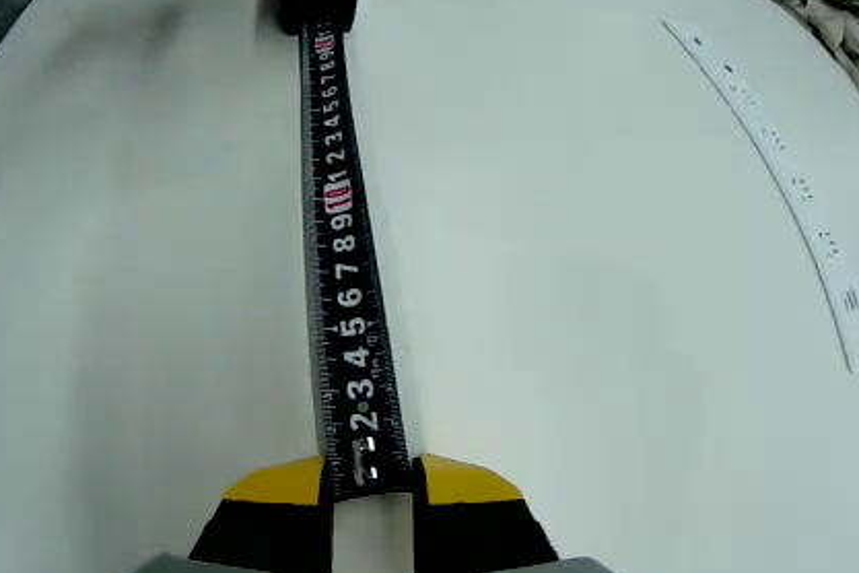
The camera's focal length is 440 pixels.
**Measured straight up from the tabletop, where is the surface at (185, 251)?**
0.0 cm.

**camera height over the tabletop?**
14.2 cm.

